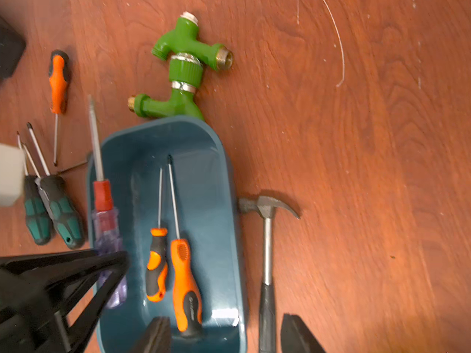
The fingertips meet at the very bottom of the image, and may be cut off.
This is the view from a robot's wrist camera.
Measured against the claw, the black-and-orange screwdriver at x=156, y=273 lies left.
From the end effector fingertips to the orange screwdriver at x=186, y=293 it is 0.19 m.
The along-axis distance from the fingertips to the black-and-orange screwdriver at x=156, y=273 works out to 0.16 m.
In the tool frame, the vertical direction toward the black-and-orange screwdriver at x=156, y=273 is down.
